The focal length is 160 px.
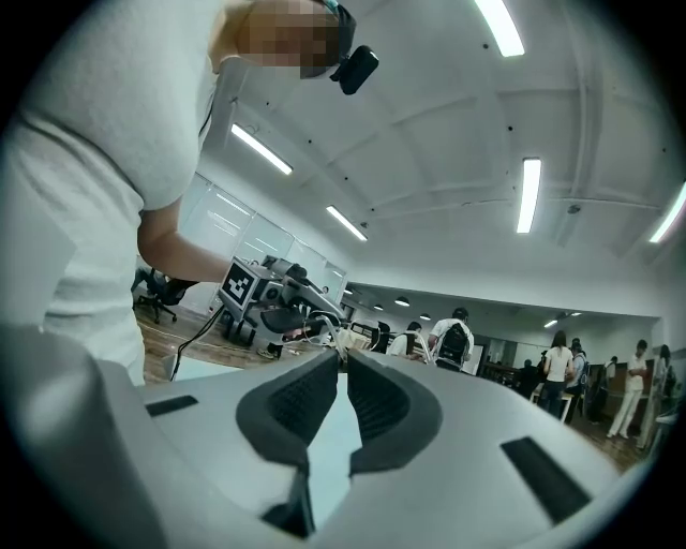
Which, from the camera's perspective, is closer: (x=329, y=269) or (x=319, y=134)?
(x=319, y=134)

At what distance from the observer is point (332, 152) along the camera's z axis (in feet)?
9.427

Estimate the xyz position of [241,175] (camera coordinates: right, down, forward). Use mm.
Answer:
(-2422, -2346, 3201)

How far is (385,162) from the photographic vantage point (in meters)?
2.707

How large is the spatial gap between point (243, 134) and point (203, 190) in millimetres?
1788

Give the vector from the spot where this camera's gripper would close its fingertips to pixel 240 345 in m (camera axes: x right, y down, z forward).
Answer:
(-1.604, 1.113, 2.095)

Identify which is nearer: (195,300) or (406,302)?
(195,300)

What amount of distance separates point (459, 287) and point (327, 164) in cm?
387.1

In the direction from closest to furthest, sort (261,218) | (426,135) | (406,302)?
1. (426,135)
2. (261,218)
3. (406,302)

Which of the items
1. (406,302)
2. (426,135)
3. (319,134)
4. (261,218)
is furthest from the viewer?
(406,302)

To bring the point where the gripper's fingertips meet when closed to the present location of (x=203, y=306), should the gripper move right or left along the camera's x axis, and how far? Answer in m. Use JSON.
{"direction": "left", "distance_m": 2.887}

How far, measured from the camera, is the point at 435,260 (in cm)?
359.5

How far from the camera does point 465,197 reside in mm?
2537

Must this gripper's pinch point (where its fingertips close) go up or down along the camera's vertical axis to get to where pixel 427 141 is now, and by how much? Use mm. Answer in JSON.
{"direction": "up", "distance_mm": 2166}

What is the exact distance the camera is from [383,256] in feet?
15.844

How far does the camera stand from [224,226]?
3.177 m

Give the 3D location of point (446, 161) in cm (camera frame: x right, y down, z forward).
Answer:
(176.9, -188.6, 215.2)

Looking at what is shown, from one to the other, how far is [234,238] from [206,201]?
3.601ft

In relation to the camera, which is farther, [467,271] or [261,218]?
[261,218]

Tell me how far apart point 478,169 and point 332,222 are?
153.81 inches

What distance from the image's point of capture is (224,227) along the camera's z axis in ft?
10.425

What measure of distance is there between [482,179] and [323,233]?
415.3 centimetres

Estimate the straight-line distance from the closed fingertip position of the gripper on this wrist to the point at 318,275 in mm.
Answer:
4791

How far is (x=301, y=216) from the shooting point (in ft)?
14.376

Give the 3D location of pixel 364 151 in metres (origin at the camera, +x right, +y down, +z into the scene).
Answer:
(0.433, -2.295, 2.650)

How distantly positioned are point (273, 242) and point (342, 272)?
243.9 cm

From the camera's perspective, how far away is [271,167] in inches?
137.40
